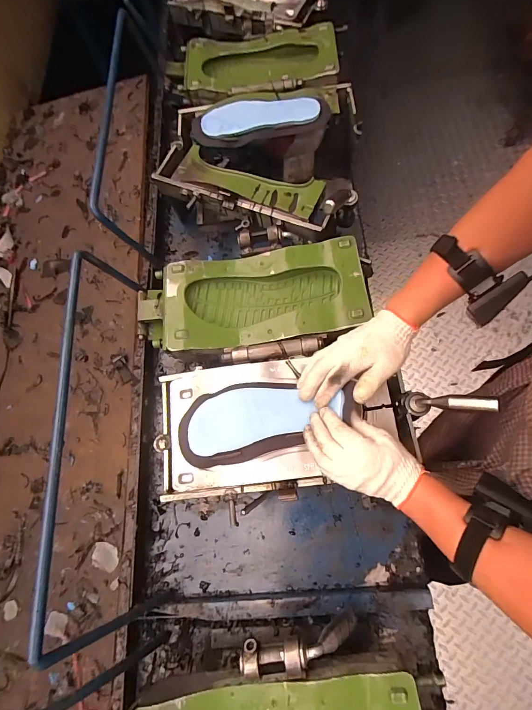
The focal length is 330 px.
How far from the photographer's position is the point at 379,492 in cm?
40.4

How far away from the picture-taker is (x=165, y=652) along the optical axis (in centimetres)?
54.6

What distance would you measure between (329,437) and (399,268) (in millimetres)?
1287

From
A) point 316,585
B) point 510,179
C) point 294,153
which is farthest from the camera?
point 294,153

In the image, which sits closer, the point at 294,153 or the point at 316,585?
the point at 316,585

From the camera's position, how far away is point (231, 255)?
81.3 centimetres

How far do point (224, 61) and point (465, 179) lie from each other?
5.145 ft

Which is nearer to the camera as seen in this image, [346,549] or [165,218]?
[346,549]

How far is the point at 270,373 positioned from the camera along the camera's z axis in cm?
49.9

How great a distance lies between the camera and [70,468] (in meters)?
0.725

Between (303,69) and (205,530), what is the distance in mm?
1037

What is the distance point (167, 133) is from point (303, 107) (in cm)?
46.5

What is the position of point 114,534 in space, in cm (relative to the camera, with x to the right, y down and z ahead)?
(-29.6, 35.4, 65.9)

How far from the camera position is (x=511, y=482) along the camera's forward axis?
387mm

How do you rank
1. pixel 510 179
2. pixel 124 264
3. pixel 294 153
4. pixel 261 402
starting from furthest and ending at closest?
pixel 124 264
pixel 294 153
pixel 261 402
pixel 510 179

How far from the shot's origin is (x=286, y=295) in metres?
0.596

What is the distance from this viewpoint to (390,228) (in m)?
1.601

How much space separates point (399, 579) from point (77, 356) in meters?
0.793

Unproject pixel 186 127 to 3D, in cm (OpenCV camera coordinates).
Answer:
(-17.5, -50.7, 77.9)

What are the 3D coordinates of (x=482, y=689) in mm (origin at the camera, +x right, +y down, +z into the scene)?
(636, 983, 918)

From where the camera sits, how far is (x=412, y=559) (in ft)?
1.734

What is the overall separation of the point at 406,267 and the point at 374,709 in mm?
1475
